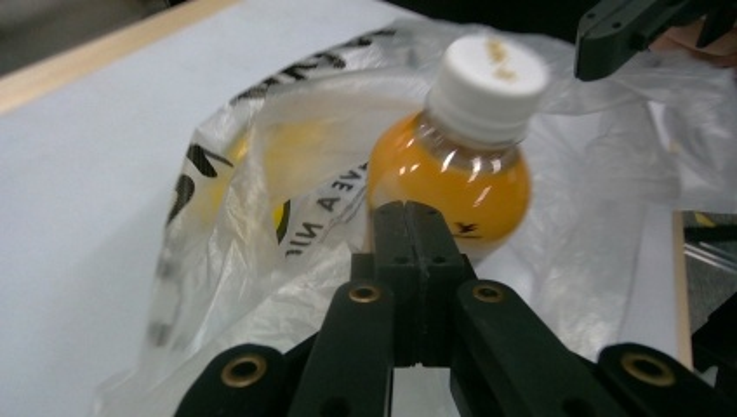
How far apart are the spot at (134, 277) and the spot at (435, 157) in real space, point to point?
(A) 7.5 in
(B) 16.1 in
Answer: (A) 7.5 in
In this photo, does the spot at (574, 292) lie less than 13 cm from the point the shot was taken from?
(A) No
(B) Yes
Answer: (A) No
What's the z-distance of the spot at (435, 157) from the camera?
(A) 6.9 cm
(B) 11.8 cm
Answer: (B) 11.8 cm
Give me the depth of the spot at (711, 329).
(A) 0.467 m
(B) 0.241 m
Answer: (A) 0.467 m
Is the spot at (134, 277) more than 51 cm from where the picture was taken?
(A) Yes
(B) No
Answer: (B) No
